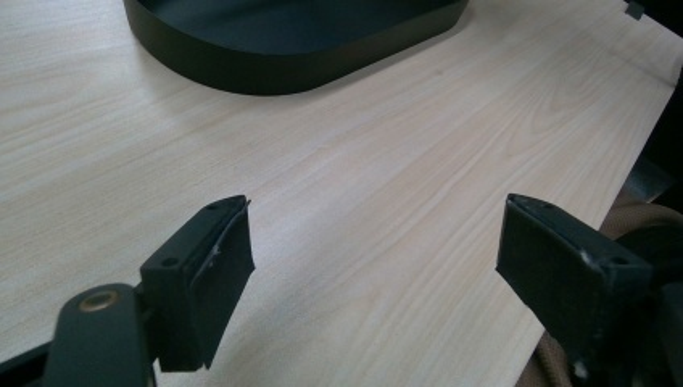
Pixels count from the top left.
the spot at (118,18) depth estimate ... 208 millimetres
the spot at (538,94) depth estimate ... 283 millimetres
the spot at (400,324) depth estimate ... 155 millimetres
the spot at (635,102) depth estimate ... 319 millimetres
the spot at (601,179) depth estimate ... 245 millimetres
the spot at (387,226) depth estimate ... 180 millimetres
